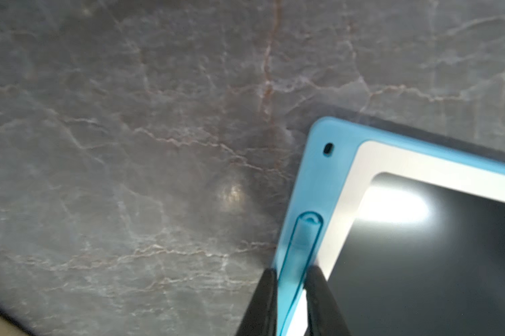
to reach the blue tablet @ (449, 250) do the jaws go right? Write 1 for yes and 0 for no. 1
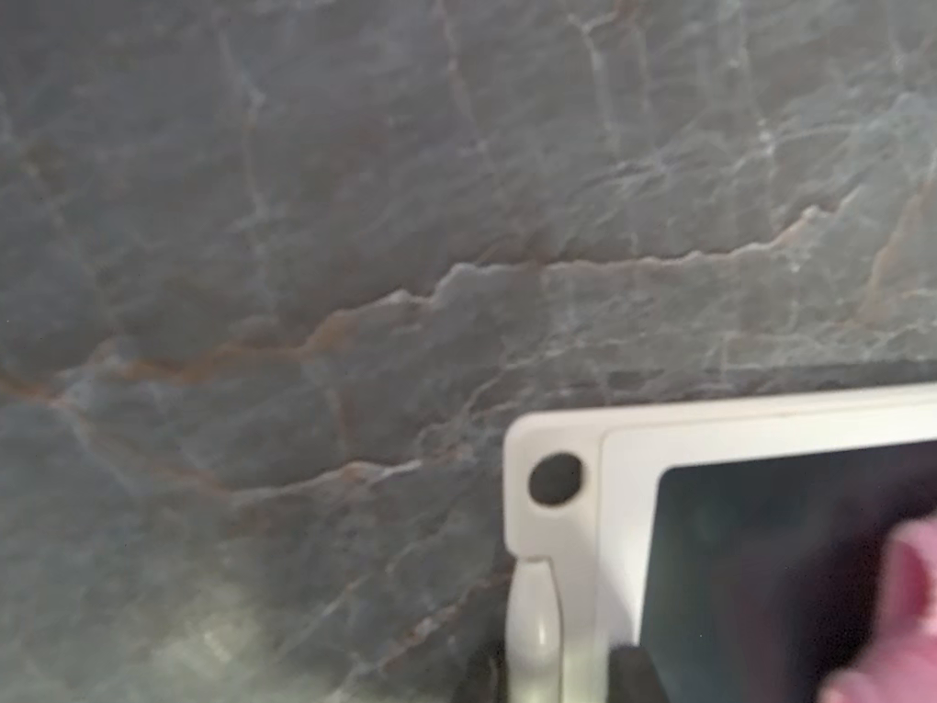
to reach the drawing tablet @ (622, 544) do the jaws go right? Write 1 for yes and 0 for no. 1
